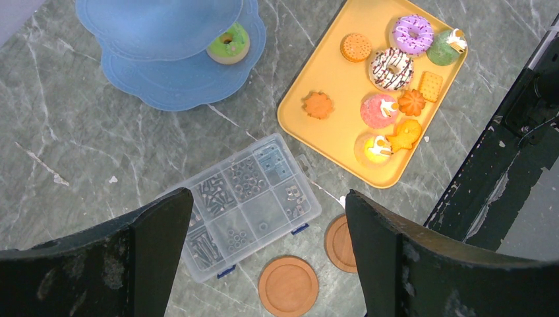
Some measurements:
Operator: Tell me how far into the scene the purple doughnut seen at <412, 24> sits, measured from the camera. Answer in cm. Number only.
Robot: 45.7
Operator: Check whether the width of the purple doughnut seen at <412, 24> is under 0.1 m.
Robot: Yes.
